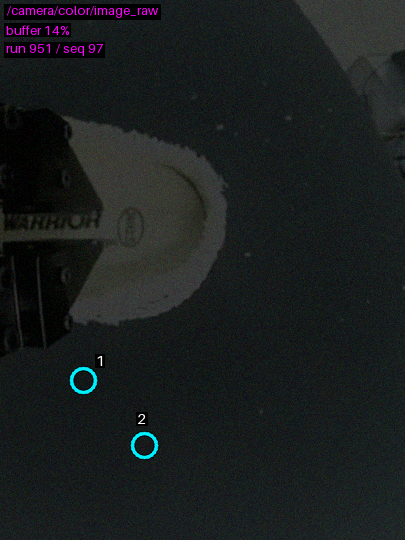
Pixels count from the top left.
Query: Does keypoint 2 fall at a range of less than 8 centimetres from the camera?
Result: No.
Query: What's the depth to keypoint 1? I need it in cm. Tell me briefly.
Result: I'd say 15.7 centimetres.
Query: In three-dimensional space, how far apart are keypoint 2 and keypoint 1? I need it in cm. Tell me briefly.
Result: ~4.6 centimetres
